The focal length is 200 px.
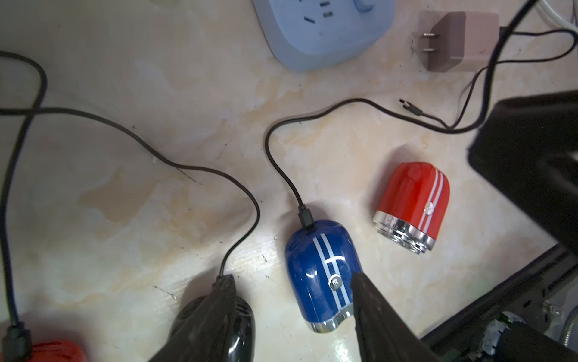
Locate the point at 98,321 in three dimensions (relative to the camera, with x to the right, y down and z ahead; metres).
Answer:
(-0.124, 0.088, 0.129)

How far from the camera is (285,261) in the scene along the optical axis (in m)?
0.150

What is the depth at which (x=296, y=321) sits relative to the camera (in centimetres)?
17.1

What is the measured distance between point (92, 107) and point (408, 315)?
0.310 metres

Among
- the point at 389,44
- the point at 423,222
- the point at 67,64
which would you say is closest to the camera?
the point at 67,64

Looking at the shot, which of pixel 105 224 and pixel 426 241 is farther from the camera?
pixel 426 241

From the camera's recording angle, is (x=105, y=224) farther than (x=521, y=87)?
No

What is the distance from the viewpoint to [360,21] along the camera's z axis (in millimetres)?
142

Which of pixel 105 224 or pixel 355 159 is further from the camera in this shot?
pixel 355 159

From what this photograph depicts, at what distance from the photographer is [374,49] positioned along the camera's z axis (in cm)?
18.2

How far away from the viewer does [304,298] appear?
14.3 cm

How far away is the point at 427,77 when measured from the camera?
20.1 centimetres

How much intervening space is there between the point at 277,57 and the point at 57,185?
0.159m

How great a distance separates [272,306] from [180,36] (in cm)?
19.8

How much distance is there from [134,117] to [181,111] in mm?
28

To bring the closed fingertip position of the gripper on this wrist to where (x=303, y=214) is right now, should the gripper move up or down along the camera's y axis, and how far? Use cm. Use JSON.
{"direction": "up", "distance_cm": 2.3}

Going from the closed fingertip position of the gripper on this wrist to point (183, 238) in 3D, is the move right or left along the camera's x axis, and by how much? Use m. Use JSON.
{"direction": "left", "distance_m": 0.076}

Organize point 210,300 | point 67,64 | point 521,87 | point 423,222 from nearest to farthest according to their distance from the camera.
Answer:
point 210,300 < point 67,64 < point 423,222 < point 521,87

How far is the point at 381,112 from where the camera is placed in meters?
0.187

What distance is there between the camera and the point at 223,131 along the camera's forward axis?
14.7 cm

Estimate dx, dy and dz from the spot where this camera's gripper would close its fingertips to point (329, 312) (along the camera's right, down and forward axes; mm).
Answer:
(28, 41, 48)

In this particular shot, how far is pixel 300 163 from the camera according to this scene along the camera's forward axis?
16.6cm

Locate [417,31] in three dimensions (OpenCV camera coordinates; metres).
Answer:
(0.123, -0.130, 0.195)

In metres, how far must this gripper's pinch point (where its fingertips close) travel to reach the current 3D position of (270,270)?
0.072

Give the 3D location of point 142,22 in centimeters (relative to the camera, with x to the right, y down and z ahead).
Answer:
(-9.5, -9.1, 12.9)

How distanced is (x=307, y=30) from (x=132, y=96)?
11.9 cm

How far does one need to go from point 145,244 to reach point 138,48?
120 millimetres
